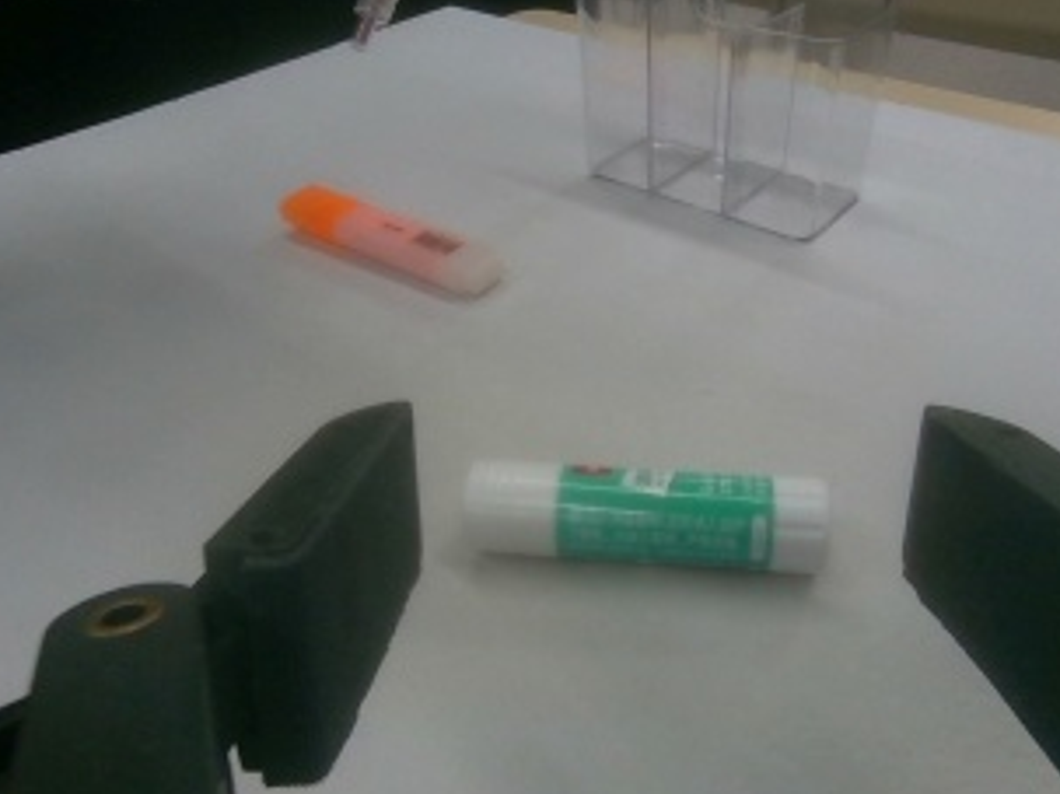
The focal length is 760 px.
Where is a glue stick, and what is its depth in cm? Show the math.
Pixel: (746, 522)
Edges: (465, 506), (828, 527)
Size in the image = √((828 − 465)² + (527 − 506)²) = 364 px
Physical size ≈ 9.4 cm
Distance = focal length × physical size / size in the image = 760 × 9.4 / 364 = 19.6 cm
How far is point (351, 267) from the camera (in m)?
0.338
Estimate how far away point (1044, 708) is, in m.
0.076
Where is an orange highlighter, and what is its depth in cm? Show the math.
Pixel: (334, 215)
Edges: (381, 265), (402, 213)
Size in the image = √((402 − 381)² + (265 − 213)²) = 56 px
Physical size ≈ 2.6 cm
Distance = focal length × physical size / size in the image = 760 × 2.6 / 56 = 35.3 cm
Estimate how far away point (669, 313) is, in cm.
30.3
